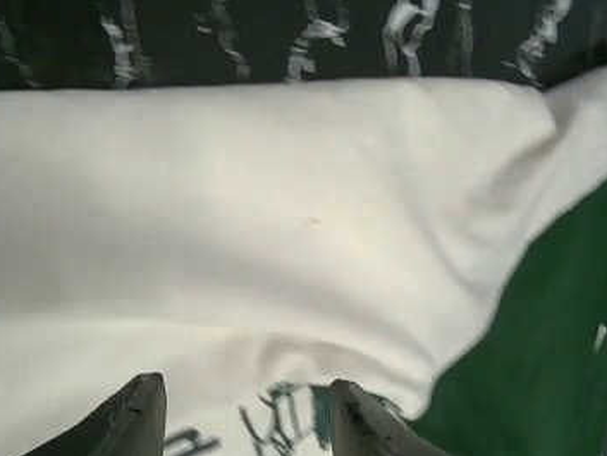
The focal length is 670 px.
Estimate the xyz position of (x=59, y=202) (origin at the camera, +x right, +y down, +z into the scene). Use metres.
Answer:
(-0.066, -0.007, 0.178)

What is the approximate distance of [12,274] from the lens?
17.0 cm

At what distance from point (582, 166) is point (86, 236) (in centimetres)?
26.7

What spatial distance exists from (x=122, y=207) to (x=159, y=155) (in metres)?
0.019

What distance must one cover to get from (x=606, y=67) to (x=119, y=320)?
337 millimetres

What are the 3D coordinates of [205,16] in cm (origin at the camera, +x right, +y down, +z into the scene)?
(-3.0, -6.3, 20.7)

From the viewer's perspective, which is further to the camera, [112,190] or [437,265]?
[437,265]

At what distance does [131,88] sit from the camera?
192 mm

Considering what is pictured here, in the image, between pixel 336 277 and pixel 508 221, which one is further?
pixel 508 221

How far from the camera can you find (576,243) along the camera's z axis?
1.306 feet

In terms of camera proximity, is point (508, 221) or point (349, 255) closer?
point (349, 255)

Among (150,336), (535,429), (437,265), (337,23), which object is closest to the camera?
(150,336)

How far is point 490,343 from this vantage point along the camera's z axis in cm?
34.3

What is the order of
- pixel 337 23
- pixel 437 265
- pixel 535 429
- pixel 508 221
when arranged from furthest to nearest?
1. pixel 535 429
2. pixel 508 221
3. pixel 437 265
4. pixel 337 23

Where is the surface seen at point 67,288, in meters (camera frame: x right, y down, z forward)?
(-0.066, 0.017, 0.182)

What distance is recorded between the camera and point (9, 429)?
17.3 centimetres

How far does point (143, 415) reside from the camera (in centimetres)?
11.5

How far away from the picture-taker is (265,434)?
24.7 cm

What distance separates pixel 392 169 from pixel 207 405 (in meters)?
0.120

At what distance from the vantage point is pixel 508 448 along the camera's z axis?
1.200ft

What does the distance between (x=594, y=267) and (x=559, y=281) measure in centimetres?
4.3

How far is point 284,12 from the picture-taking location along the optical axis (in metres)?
0.229
